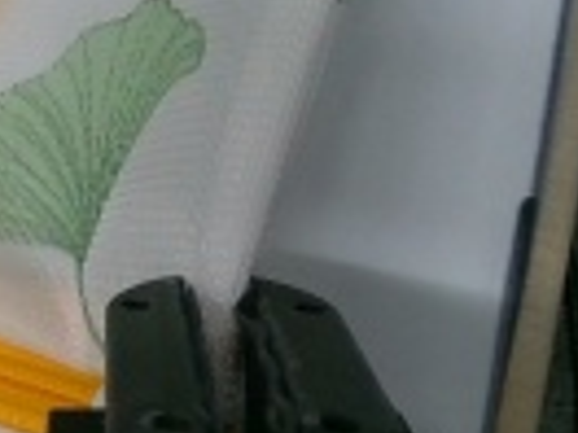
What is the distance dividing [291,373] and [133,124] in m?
0.044

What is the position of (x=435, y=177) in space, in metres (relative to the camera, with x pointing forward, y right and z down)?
(0.120, 0.017, -0.004)

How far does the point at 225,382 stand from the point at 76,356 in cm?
2.2

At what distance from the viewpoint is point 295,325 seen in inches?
3.54

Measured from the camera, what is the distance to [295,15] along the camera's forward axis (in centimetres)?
11.0

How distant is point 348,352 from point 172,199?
32 mm

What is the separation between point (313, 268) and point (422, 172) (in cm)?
1.7

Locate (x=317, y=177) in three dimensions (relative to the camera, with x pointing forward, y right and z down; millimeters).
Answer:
(108, 3, -4)

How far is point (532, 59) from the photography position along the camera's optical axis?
0.127 metres

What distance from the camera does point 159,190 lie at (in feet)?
0.357

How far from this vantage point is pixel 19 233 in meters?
0.113

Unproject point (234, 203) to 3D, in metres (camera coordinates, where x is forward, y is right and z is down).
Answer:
(0.104, -0.006, -0.001)

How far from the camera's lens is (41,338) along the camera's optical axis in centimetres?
10.9

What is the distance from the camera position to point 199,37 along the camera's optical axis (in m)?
0.115

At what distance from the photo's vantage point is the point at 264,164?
10.4cm

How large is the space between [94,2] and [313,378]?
6.5 cm

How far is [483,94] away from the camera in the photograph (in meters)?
0.126
